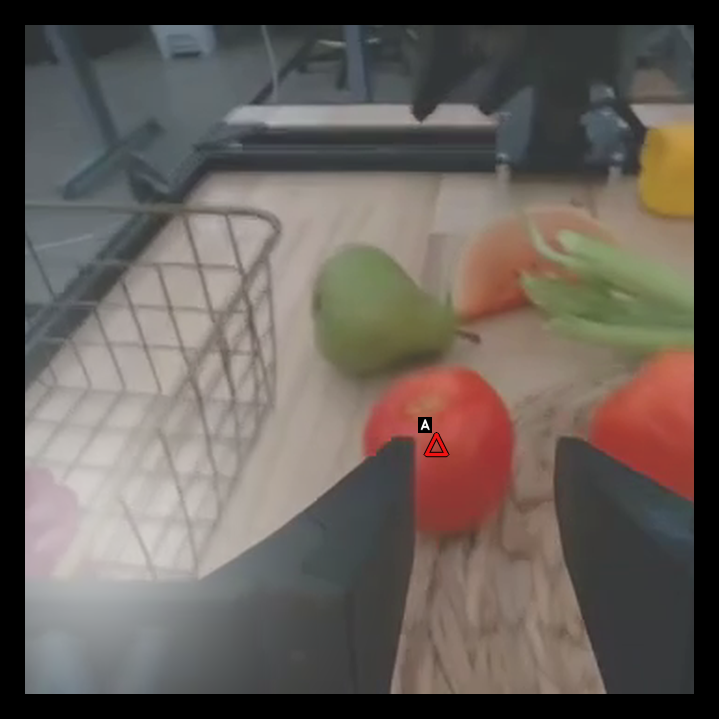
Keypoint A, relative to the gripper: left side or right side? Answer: left
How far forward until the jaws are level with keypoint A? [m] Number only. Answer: 0.136
